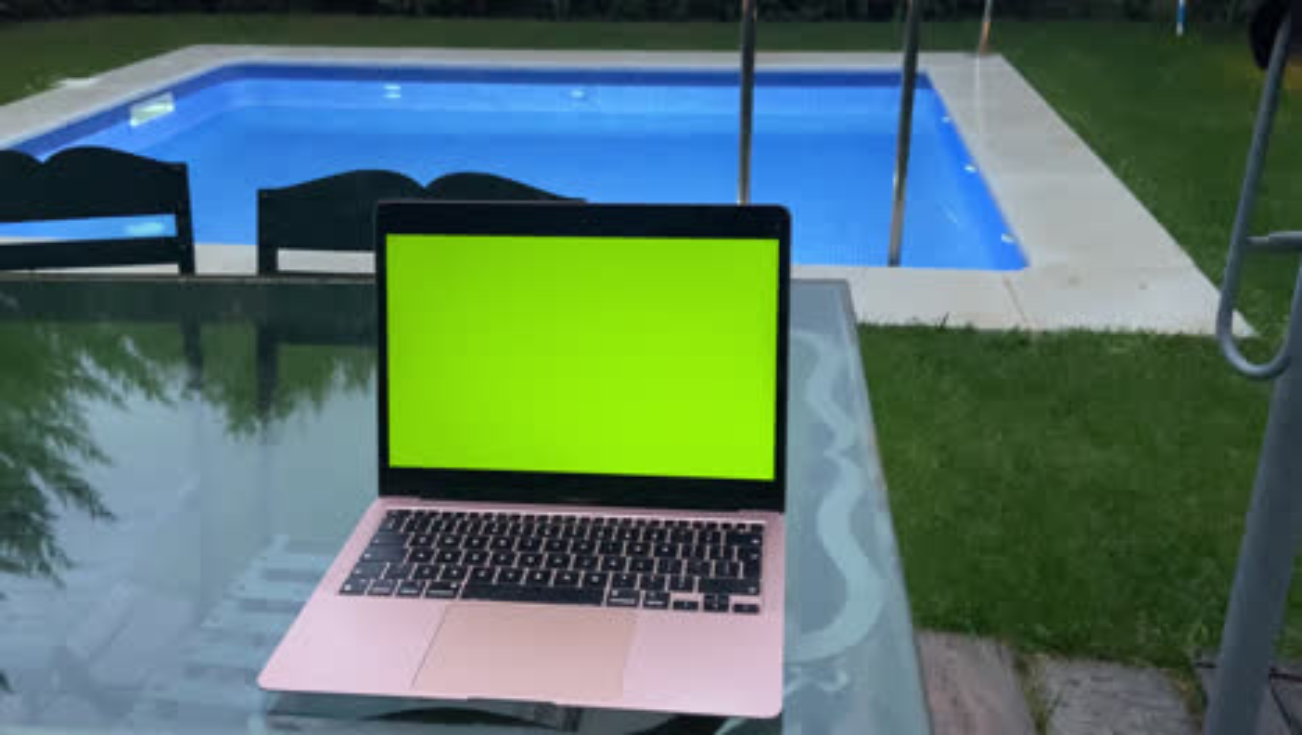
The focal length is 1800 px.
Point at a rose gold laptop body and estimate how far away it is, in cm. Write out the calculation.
Pixel: (543, 627)
Endpoints: (460, 700), (766, 210)
Apparent size = √((766 − 460)² + (700 − 210)²) = 578 px
Actual size ≈ 36.9 cm
Distance from the camera = focal length × actual size / apparent size = 1800 × 36.9 / 578 = 114.9 cm
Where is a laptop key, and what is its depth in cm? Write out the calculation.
Pixel: (532, 594)
Endpoints: (463, 591), (599, 597)
Apparent size = √((599 − 463)² + (597 − 591)²) = 136 px
Actual size ≈ 9.1 cm
Distance from the camera = focal length × actual size / apparent size = 1800 × 9.1 / 136 = 120.4 cm
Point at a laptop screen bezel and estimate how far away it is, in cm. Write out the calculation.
Pixel: (585, 229)
Endpoints: (376, 310), (785, 393)
Apparent size = √((785 − 376)² + (393 − 310)²) = 417 px
Actual size ≈ 30.1 cm
Distance from the camera = focal length × actual size / apparent size = 1800 × 30.1 / 417 = 129.9 cm
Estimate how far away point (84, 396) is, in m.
1.570
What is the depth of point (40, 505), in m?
1.382
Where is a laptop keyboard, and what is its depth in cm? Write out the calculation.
Pixel: (563, 560)
Endpoints: (363, 555), (758, 566)
Apparent size = √((758 − 363)² + (566 − 555)²) = 395 px
Actual size ≈ 27.2 cm
Distance from the camera = focal length × actual size / apparent size = 1800 × 27.2 / 395 = 123.9 cm
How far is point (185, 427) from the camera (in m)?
1.510
